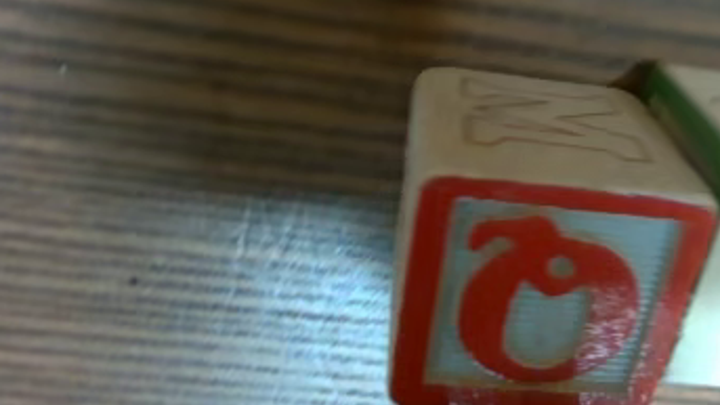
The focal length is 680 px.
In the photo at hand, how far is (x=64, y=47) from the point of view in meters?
0.091

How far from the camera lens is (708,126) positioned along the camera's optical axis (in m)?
0.067

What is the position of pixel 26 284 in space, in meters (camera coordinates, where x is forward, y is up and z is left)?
(0.110, -0.012, 0.048)

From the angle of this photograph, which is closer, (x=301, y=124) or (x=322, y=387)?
(x=301, y=124)

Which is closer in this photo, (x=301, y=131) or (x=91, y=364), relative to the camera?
(x=301, y=131)

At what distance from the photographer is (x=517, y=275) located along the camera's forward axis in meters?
0.066

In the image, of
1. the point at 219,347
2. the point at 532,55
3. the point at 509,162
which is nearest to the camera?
the point at 509,162

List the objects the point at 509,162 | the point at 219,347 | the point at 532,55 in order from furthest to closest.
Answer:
the point at 219,347, the point at 532,55, the point at 509,162

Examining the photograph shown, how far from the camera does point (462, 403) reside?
74mm

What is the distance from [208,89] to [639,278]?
0.059 m

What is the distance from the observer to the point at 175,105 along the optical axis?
0.307ft

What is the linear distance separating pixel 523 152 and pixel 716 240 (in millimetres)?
21

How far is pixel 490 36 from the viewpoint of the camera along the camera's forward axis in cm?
8.5

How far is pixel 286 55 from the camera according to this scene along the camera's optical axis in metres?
0.089

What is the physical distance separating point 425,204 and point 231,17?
0.039 metres

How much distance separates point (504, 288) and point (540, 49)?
0.035 metres

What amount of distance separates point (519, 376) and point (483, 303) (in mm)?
10

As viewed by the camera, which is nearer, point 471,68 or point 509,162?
point 509,162

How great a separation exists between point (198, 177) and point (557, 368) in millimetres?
55

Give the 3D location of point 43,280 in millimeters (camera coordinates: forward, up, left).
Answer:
(109, -11, 46)

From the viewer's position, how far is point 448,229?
2.54 inches

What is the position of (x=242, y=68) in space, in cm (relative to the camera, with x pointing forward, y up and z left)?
(9.0, 1.7, 1.5)

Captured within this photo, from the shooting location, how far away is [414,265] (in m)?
0.067
